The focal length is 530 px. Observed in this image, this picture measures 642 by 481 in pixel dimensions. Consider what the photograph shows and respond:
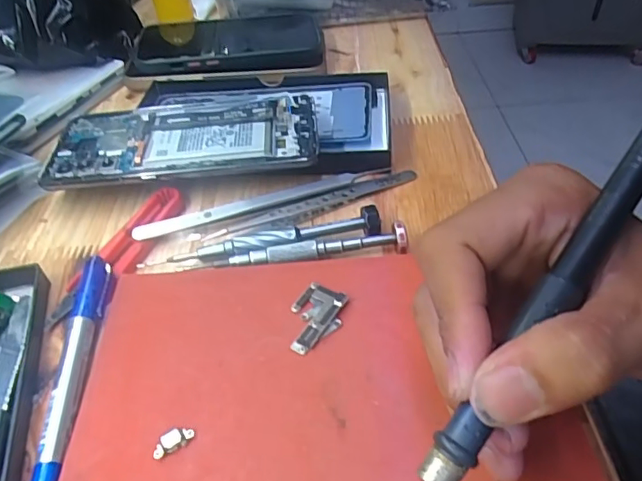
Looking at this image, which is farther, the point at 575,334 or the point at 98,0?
the point at 98,0

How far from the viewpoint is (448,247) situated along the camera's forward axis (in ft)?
0.528

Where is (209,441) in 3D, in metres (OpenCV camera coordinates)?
(-0.043, 0.077, 0.204)

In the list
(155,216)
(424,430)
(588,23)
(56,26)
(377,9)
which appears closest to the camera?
(424,430)

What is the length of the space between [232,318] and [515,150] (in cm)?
160.9

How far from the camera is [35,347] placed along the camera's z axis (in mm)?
250

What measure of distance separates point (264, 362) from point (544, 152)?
1674 mm

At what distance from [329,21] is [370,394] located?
1.208ft

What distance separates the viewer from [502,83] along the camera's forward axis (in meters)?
1.629

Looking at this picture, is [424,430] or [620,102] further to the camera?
[620,102]

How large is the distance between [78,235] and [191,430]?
15.4 cm

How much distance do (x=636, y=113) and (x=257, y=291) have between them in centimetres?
173.2

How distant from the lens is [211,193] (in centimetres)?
32.7

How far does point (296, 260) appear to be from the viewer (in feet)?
0.897

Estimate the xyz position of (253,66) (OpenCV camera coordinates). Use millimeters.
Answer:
(-51, -133, 405)

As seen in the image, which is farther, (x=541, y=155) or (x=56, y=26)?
(x=541, y=155)

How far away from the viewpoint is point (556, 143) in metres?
1.680

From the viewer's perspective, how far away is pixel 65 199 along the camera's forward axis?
32.2 centimetres

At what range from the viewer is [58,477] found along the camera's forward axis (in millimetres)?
198

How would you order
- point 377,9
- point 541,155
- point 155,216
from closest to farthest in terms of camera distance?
point 155,216, point 377,9, point 541,155

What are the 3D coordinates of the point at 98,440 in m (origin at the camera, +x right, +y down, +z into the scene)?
(-0.086, 0.078, 0.207)

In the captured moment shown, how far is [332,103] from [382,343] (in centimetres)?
20.0

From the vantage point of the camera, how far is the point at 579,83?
5.282ft
